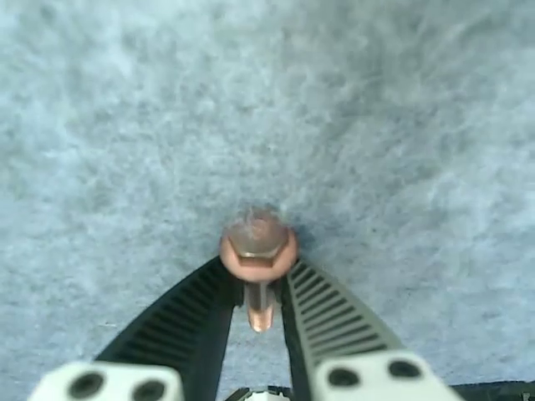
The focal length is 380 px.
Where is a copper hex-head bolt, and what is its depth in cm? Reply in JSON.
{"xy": [259, 246], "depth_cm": 10.6}
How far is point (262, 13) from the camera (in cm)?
6.5
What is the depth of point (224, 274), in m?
0.114
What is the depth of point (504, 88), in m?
0.076
